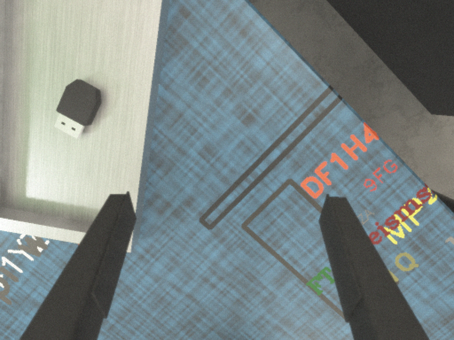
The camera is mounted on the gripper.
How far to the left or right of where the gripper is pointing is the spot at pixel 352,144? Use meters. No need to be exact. 0.07 right
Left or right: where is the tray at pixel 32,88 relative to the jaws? left
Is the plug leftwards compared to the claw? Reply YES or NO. YES.
